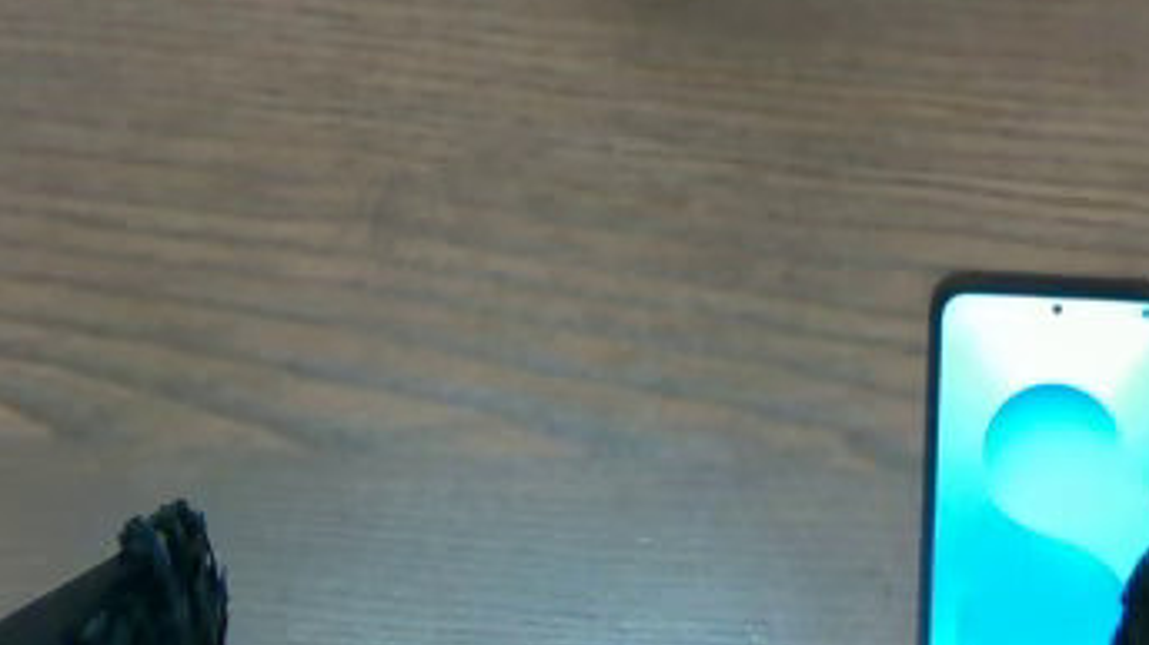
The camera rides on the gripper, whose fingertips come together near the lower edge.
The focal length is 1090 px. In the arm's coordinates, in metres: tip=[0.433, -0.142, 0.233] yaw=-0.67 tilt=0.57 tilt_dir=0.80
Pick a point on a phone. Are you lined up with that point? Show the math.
Phone: pixel (1050, 345)
Spot straight below the gripper: (612, 431)
Offset right in the picture ≈ 0.133 m
Offset up in the picture ≈ 0.027 m
Picture right, in the arm's axes = (cos(yaw), sin(yaw)) = (cos(-0.67), sin(-0.67)) = (0.784, -0.621)
Picture up, in the arm's axes = (-sin(yaw), cos(yaw)) = (0.621, 0.784)
Move = offset right * picture right + offset up * picture up = 0.133 * (0.784, -0.621) + 0.027 * (0.621, 0.784) = (0.121, -0.061) m
Target = tip + move = (0.433, -0.142) + (0.121, -0.061) = (0.554, -0.203) m
Length of the move = sqrt(0.121^2 + (-0.061)^2) = 0.136 m
Lined up (within 0.02 m)? 0.136 >= 0.02, so no
